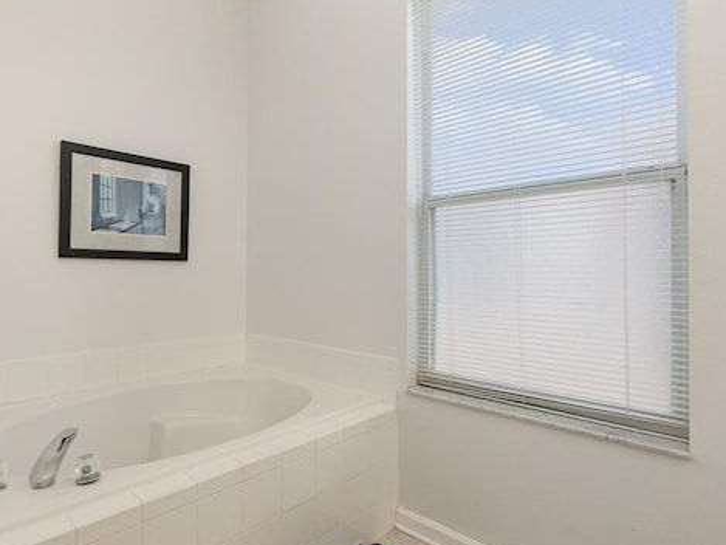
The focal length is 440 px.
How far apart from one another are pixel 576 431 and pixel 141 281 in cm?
190

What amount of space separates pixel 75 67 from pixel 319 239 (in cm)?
134

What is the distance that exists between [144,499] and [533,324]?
131cm

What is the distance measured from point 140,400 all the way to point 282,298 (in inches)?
33.6

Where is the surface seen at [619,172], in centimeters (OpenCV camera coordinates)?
(77, -30, 145)

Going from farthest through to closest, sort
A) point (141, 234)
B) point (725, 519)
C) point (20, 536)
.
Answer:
point (141, 234), point (725, 519), point (20, 536)

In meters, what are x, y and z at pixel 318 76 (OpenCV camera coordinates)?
(-0.24, -0.99, 2.21)

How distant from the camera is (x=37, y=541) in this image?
855 mm

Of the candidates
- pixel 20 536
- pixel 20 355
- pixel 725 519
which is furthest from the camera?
pixel 20 355

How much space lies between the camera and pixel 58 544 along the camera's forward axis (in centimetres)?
88

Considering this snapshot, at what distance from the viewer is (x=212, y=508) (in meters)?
1.16

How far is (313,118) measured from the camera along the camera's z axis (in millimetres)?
2224

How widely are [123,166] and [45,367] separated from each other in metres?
0.96

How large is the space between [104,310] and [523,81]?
198 cm

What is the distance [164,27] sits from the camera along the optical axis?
2154mm

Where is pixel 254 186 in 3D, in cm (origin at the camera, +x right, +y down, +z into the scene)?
(-64, -50, 252)

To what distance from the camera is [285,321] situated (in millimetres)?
2354

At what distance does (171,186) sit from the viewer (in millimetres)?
2167

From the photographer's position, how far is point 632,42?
4.65 feet

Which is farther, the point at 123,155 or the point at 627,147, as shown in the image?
the point at 123,155

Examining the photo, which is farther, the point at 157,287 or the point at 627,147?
the point at 157,287

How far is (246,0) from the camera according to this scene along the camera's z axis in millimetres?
2569

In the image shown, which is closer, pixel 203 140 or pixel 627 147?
pixel 627 147
